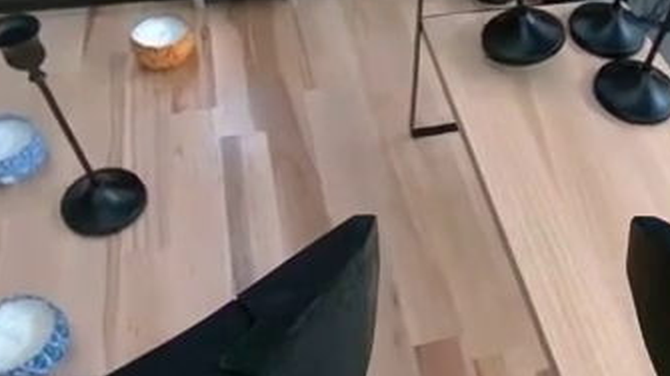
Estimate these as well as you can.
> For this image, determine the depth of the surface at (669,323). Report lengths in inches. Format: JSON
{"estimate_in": 3.3}
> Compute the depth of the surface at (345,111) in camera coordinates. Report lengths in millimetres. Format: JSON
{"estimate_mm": 684}
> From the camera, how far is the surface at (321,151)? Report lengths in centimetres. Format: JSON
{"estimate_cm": 65.4}
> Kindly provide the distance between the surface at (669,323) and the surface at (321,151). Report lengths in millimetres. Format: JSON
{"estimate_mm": 575}
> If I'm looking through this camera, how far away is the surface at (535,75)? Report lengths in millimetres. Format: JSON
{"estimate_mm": 506}
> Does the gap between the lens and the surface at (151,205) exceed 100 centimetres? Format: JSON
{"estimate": false}
